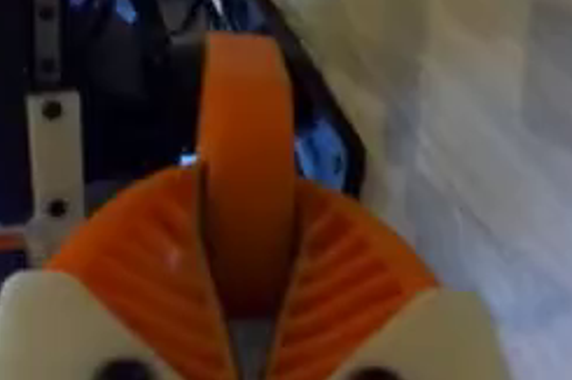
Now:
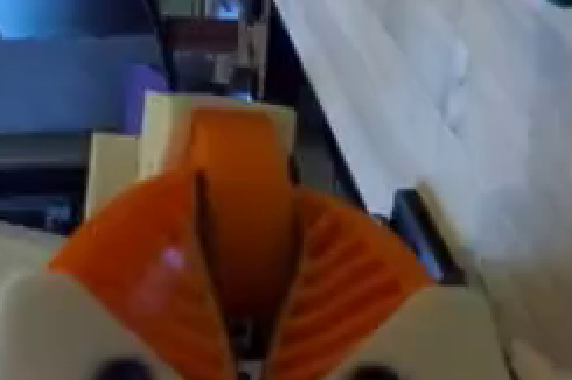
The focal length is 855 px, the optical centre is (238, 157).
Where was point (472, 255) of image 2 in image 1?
out of view
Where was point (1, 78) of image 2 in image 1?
out of view
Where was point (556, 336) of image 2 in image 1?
[355, 39]
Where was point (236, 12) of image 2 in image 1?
out of view
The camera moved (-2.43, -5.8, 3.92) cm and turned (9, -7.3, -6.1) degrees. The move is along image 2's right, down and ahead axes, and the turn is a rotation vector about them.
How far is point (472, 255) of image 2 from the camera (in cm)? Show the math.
In image 1: out of view, so can't triangulate
Estimated depth ≈ 42.9 cm
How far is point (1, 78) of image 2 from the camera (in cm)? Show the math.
In image 1: out of view, so can't triangulate
Estimated depth ≈ 290.3 cm
